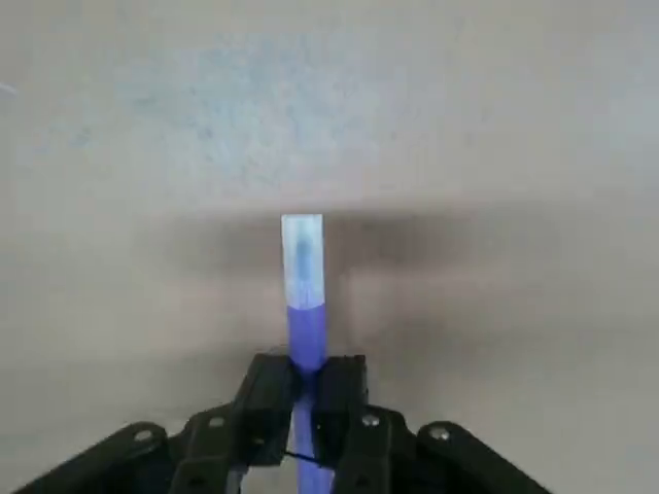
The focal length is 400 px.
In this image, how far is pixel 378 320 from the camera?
7.72 inches

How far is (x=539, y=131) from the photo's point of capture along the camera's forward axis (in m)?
0.181

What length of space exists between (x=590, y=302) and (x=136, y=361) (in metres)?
0.228

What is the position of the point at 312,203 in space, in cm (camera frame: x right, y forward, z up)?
(-0.9, 18.6, 2.2)

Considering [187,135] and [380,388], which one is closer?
[187,135]

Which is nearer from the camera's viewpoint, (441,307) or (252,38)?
(252,38)

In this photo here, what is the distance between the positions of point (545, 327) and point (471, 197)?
77 mm

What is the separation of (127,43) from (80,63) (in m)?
0.023

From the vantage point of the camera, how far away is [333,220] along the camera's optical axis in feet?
0.615

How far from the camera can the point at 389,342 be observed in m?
0.198

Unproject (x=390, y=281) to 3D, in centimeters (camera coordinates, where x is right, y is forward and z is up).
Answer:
(2.8, 19.3, -1.5)

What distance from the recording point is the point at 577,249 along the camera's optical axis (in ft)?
0.627

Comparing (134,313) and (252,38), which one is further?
(134,313)

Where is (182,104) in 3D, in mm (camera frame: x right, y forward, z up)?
(-67, 178, 66)

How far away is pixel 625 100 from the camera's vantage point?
0.179 metres

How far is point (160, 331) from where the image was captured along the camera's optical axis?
0.196 meters

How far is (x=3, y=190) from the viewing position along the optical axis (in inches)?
7.23

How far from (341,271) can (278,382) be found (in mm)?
77

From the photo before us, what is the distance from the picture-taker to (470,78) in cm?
17.7

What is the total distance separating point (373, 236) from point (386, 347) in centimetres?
5.6

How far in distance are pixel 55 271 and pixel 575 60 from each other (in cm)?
26.1
